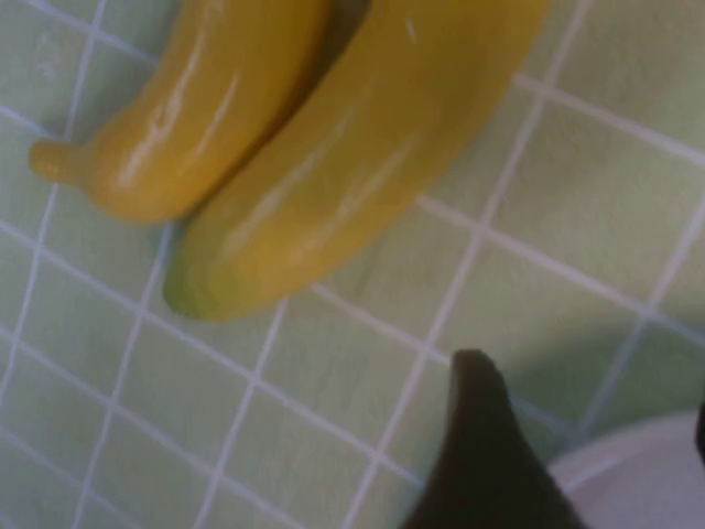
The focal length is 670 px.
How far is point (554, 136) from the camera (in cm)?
20.2
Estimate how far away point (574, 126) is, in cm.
20.2
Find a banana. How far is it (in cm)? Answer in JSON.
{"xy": [424, 72], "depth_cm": 17.1}
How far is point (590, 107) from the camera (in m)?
0.200
